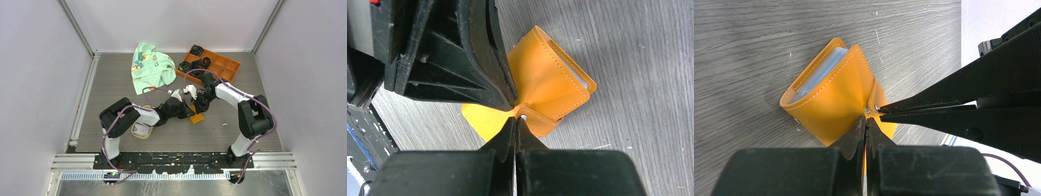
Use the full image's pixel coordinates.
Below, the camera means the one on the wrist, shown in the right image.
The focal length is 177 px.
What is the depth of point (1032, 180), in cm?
53.4
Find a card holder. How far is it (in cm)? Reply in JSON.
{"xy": [833, 93], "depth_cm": 11.9}
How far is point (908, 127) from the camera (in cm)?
27.9
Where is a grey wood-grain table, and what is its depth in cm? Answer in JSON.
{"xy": [742, 40], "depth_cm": 10.1}
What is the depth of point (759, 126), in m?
0.11
